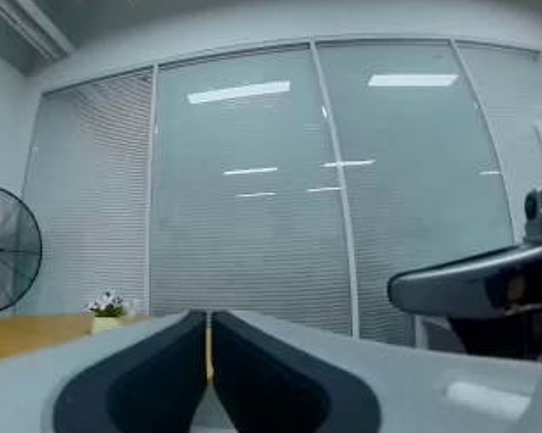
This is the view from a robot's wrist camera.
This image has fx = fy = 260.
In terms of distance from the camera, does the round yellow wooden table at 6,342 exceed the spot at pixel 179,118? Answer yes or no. No
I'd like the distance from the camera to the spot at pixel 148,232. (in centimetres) Roughly 141.8 cm
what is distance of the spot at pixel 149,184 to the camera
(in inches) Roughly 57.6 in
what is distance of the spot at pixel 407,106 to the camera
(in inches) Roughly 63.1 in
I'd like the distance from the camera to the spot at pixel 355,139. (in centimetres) Roughly 155.4 cm
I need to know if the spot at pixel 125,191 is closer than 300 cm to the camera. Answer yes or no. Yes
